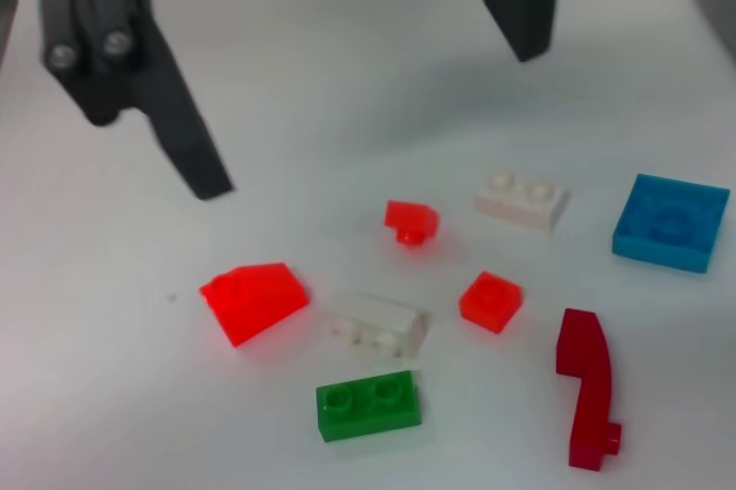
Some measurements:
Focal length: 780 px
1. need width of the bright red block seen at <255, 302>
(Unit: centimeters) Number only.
3.1
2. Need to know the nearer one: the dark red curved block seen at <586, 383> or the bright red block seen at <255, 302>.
dark red curved block
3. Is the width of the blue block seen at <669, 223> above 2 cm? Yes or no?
yes
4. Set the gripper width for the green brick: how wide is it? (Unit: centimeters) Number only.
1.8
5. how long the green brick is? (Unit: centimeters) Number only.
3.2
